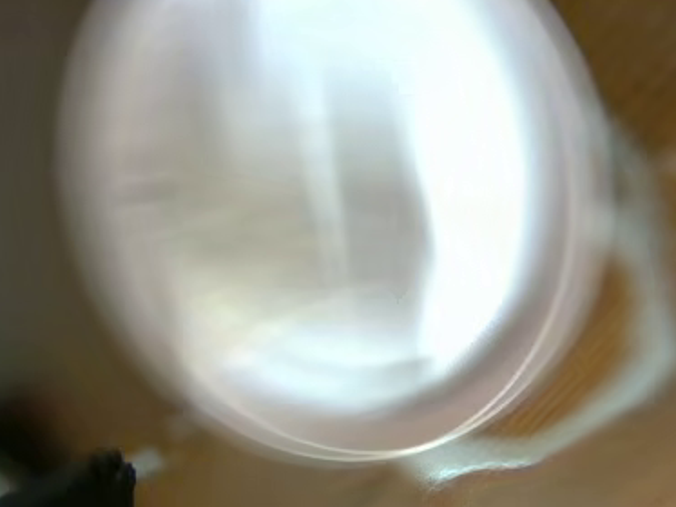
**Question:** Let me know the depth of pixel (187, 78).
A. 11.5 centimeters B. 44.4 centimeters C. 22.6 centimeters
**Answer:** C

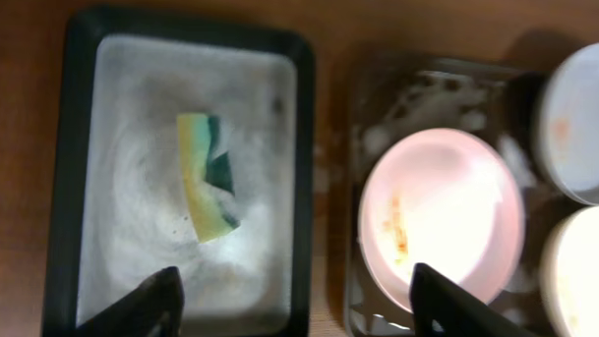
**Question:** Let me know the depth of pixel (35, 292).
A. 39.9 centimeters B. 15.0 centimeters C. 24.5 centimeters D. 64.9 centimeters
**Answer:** C

